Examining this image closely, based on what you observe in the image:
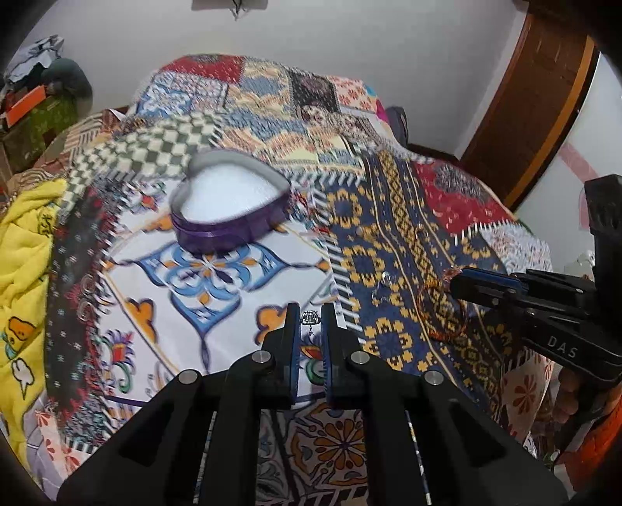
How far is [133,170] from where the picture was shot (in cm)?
19.0

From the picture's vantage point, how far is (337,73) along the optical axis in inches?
47.10

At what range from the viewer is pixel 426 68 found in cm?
117.9

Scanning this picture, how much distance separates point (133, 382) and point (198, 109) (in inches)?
21.91

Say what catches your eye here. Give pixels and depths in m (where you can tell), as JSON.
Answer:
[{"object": "purple heart tin", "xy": [230, 210]}, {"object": "small silver charm", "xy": [310, 317], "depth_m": 0.154}, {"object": "red bangle", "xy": [442, 307]}]

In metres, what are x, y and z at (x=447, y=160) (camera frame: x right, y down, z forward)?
(1.287, -0.858, 1.898)

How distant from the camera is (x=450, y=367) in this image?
146 mm

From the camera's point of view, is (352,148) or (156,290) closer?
(156,290)

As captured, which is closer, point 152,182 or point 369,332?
point 369,332

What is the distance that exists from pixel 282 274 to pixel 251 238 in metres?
0.040

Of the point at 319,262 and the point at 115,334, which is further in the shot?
the point at 319,262

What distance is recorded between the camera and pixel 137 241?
0.521ft

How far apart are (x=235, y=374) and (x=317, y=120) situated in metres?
0.595

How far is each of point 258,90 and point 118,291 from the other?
0.602 m

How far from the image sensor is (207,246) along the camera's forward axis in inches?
6.60

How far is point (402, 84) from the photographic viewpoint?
1290 mm

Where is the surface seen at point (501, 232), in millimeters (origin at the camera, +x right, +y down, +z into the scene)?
(230, -22, 223)

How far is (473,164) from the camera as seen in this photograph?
1.673m
